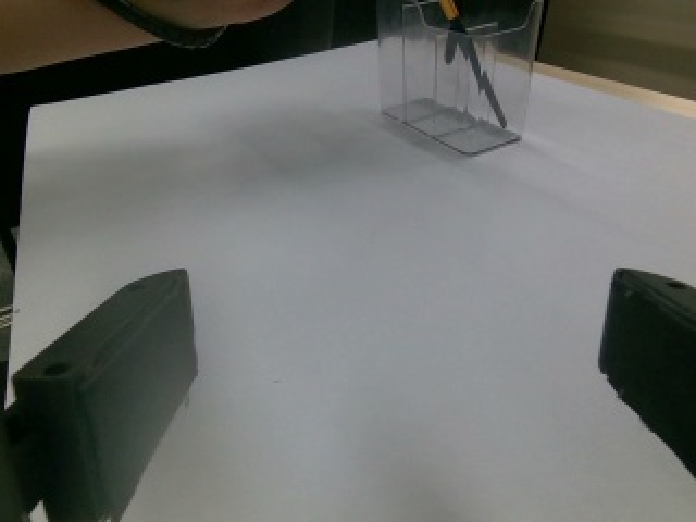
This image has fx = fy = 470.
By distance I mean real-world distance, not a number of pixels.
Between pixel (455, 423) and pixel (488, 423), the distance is 1.2 cm.
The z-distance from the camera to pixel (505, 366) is 19.6 cm.
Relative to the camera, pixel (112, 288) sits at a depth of 26.2 cm.
